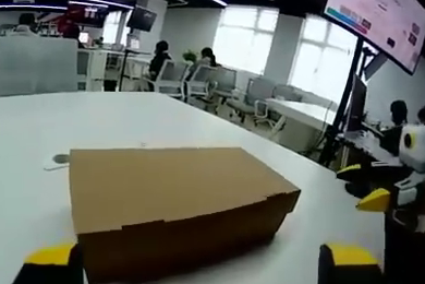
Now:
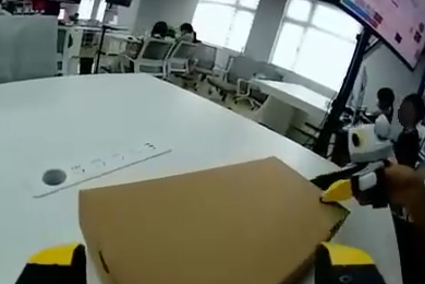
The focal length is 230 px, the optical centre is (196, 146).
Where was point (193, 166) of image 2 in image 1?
hidden
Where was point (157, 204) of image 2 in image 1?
[119, 160]
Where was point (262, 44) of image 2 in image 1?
[280, 66]
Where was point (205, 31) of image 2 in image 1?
[225, 54]
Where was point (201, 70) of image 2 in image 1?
[220, 93]
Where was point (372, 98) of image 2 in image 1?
[385, 112]
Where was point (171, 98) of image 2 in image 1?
[176, 112]
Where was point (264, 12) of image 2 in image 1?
[281, 34]
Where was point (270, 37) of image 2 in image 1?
[288, 59]
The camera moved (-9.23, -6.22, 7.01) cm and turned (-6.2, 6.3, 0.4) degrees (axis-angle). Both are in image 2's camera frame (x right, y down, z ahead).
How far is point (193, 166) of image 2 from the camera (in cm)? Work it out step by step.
In image 1: hidden, so can't triangulate
Estimated depth ≈ 44.6 cm
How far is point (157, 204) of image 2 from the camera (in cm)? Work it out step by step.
In image 1: (119, 160)
Lens distortion: small
With the camera's turn undone = (119, 160) rotated by (6.2, -6.3, -0.4) degrees = (90, 136)
Parallax in y = 136 - 204 = -68 px
Pixels from centre = 136 - 146 = -10 px
Depth = (focal length · move down - pixels from centre · move ahead) / parallax = (230 · (-6.22) - (-10) · 7.01) / (-68) = (-1430.6 - (-70.1)) / (-68) = -1360.5 / (-68) = 20.0 cm
